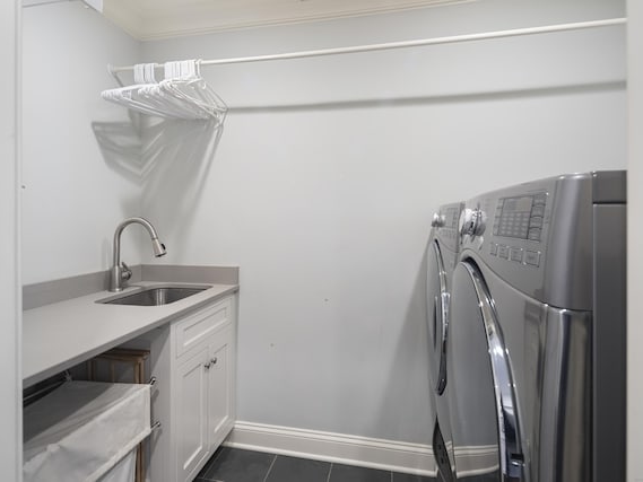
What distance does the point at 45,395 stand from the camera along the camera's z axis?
1116 millimetres

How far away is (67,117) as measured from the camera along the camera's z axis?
4.98 ft

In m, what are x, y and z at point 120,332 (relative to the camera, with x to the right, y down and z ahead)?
(-0.70, 0.32, 1.06)

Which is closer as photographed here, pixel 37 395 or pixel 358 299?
pixel 37 395

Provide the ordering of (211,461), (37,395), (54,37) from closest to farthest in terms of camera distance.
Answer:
(37,395) → (54,37) → (211,461)

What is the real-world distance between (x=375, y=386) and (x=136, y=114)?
2238 millimetres

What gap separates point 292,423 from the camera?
1.85m

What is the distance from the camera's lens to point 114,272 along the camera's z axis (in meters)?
1.73

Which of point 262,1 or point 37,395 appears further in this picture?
point 262,1

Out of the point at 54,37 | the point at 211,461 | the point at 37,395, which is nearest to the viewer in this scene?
the point at 37,395

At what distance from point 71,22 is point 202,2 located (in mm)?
702

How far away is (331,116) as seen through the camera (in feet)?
5.88

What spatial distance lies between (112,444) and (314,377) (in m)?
1.06

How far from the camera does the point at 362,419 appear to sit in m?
1.78

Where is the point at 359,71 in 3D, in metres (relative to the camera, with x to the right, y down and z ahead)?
(0.21, -0.96, 1.76)

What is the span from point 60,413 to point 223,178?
1.35m

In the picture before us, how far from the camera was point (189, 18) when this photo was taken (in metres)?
1.89

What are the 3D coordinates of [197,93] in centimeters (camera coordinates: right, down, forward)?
(-70, -83, 172)

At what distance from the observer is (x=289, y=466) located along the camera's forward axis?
67.8 inches

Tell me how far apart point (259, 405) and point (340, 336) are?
2.19 feet

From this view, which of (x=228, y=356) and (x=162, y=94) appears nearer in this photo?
(x=162, y=94)

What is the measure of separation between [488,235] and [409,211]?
1.22 m

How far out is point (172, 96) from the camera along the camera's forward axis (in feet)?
5.10
